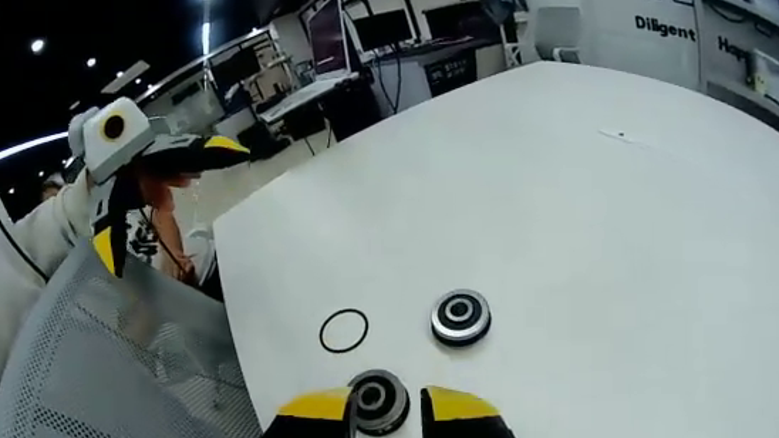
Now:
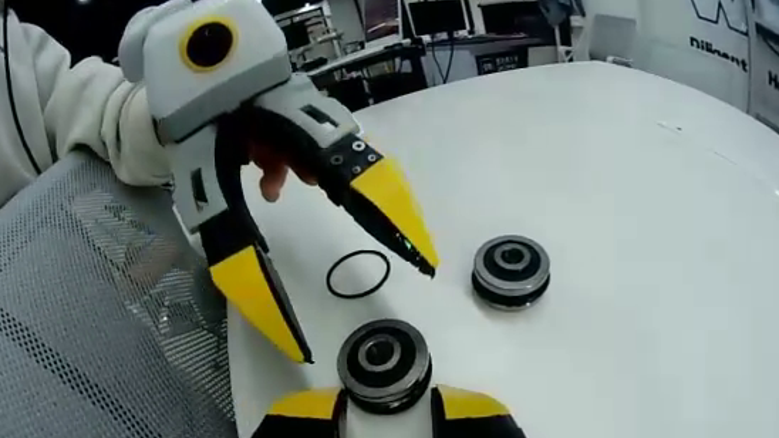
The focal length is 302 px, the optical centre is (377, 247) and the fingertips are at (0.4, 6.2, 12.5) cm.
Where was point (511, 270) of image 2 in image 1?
[459, 321]
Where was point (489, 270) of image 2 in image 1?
[443, 323]
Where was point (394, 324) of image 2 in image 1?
[378, 373]
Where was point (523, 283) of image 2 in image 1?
[470, 329]
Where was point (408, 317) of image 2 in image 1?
[386, 365]
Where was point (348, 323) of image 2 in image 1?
[343, 372]
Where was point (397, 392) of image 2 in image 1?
[385, 422]
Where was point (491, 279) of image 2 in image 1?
[445, 330]
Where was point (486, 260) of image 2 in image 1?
[440, 314]
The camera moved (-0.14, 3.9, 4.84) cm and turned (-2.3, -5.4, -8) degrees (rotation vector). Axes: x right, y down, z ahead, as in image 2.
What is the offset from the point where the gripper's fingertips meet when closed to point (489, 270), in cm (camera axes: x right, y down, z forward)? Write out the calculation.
In image 1: (443, 323)
Lens distortion: small
With the camera's turn undone = (443, 323) rotated by (2.3, 5.4, 8) degrees = (462, 322)
Parallax in y = 322 − 270 = 52 px
Pixels from centre = 322 − 247 = 75 px
Depth = (focal length × move down − pixels from centre × move ahead) / parallax = (302 × 3.9 − 75 × 4.84) / 52 = (1177.8 − 363) / 52 = 814.8 / 52 = 15.7 cm
Right of the camera ≈ 6.1 cm
Down from the camera ≈ 1.3 cm
Offset = (right, down, depth) − fingertips = (6.1, 1.3, 15.7) − (0.4, 6.2, 12.5) = (5.7, -4.9, 3.2) cm
Between the fingers? no
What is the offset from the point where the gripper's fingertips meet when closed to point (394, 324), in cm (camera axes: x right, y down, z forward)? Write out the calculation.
In image 1: (378, 373)
Lens distortion: too large to triangulate
Depth ≈ 13.8 cm
Right of the camera = (x − centre x) × depth / focal length = (394 − 377) × 13.8 / 302 = 0.8 cm
Down from the camera = (y − centre y) × depth / focal length = (324 − 247) × 13.8 / 302 = 3.5 cm
Offset = (right, down, depth) − fingertips = (0.8, 3.5, 13.8) − (0.4, 6.2, 12.5) = (0.4, -2.7, 1.3) cm
Between the fingers? no
